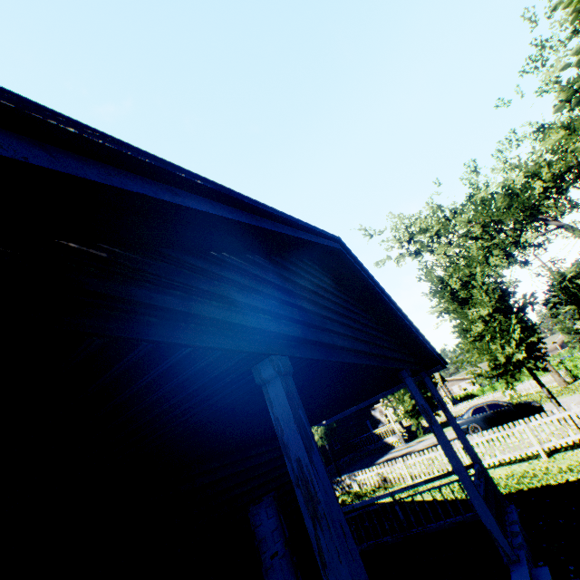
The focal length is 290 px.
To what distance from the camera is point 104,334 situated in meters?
1.35

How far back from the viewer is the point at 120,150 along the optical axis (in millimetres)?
1201

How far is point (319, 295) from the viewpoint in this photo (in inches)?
173

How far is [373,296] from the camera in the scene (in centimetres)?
639

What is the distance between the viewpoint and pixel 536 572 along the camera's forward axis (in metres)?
4.54

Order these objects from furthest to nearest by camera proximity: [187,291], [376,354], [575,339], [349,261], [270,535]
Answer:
[575,339], [270,535], [349,261], [376,354], [187,291]

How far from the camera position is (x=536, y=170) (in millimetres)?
7941

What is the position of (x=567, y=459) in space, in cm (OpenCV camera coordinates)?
(1033, 628, 1078)

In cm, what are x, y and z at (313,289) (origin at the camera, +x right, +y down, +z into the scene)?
(35, -1, 433)

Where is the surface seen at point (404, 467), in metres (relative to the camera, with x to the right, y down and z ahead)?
(5.45, 8.42, 13.79)

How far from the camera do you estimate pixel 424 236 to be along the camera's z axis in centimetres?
1220

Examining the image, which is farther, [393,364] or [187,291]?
[393,364]

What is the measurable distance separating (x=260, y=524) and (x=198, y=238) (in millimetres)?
8060

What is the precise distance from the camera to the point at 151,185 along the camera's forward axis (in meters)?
1.41

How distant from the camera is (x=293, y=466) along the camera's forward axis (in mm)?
2066

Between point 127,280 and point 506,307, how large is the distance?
16.7 m

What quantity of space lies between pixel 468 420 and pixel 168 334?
22.4m

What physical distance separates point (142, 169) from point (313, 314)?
2.72 metres

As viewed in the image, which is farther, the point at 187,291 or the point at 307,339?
the point at 307,339

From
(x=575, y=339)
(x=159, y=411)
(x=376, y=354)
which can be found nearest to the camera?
(x=159, y=411)

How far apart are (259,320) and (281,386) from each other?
60cm

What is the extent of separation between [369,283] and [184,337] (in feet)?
15.7

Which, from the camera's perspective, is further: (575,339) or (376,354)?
(575,339)
